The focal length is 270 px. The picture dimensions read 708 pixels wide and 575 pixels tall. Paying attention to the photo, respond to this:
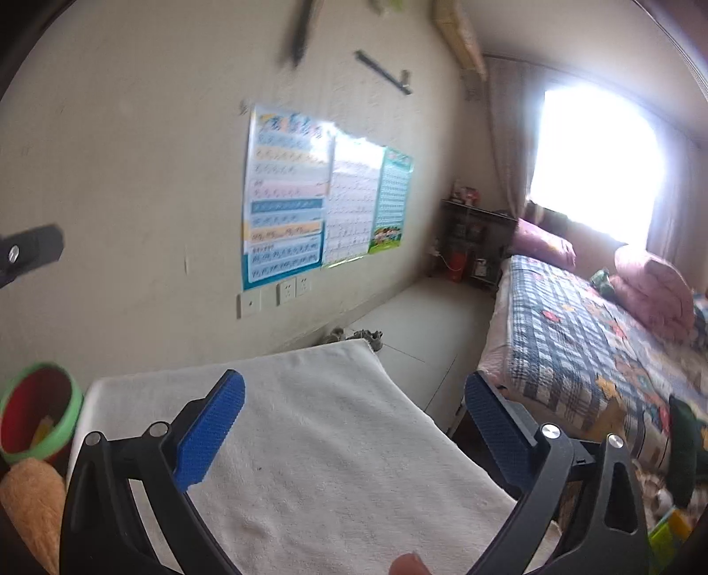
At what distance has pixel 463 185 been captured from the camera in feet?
8.046

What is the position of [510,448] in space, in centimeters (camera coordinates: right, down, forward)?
(5.0, 4.8, 6.7)

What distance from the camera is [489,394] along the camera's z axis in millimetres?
87

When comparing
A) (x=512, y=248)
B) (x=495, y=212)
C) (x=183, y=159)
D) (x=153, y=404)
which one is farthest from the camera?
(x=495, y=212)

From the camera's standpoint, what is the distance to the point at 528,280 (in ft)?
3.691

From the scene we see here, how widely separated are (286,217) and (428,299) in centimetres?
139.9

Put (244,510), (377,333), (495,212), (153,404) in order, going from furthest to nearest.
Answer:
(495,212) → (377,333) → (153,404) → (244,510)

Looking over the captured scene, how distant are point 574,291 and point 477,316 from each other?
0.780 m

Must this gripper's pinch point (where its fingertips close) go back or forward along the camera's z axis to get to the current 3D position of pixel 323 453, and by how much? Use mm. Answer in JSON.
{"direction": "forward", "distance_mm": 185}

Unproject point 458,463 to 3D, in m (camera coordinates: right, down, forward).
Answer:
(0.144, 0.231, 0.308)

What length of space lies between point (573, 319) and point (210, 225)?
4.056 ft

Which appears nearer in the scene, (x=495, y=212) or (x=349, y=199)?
(x=349, y=199)

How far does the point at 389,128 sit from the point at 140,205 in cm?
120.0

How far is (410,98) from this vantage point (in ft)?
4.140

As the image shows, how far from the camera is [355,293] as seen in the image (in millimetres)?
1483

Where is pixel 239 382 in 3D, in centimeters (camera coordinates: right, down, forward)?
(-5.0, 3.6, 10.6)

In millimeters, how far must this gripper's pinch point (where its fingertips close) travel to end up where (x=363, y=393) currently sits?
325

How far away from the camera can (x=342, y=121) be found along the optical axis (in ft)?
3.017

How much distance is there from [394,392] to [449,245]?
2311 mm

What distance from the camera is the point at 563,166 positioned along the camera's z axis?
1.851m

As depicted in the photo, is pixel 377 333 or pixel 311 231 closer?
pixel 311 231

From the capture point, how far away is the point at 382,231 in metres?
1.508

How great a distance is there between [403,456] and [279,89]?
37.88 inches

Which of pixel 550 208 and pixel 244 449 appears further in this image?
pixel 550 208

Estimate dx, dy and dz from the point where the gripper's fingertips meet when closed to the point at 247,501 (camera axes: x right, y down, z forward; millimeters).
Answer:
(-124, 196, 98)

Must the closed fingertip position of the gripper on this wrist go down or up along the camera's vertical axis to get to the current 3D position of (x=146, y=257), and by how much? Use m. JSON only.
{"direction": "up", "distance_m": 0.136}

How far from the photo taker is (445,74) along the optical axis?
5.041 feet
